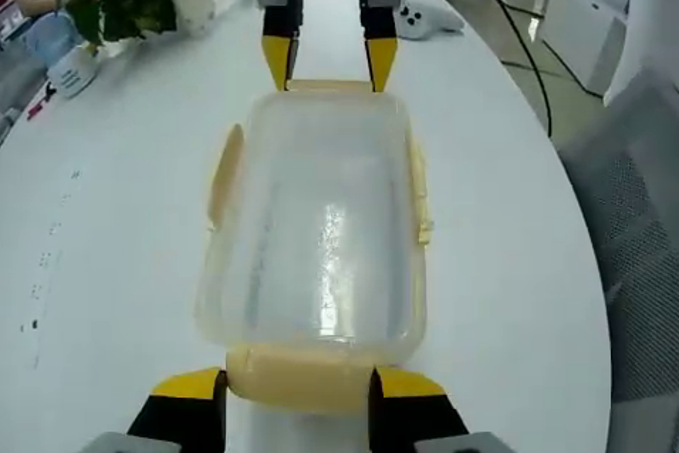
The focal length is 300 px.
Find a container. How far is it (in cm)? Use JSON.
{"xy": [313, 287], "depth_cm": 18.6}
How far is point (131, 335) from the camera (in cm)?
21.0
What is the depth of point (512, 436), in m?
0.139
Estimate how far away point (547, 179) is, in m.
0.229
